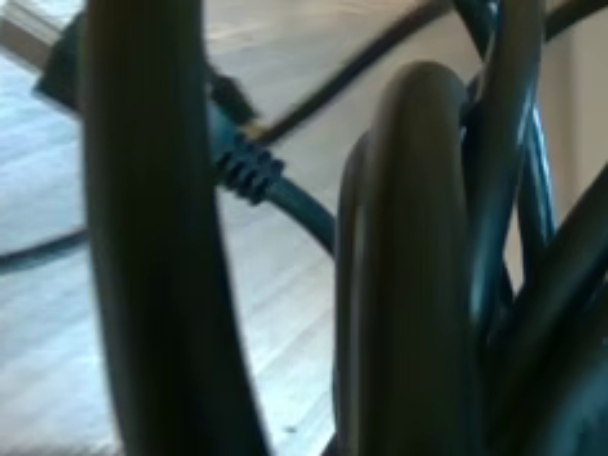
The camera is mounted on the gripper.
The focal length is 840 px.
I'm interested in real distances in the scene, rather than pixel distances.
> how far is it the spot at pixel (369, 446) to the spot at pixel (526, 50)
5.4 centimetres.
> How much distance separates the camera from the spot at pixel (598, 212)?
8.4 centimetres.
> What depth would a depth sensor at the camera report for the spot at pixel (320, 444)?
47.0 centimetres.
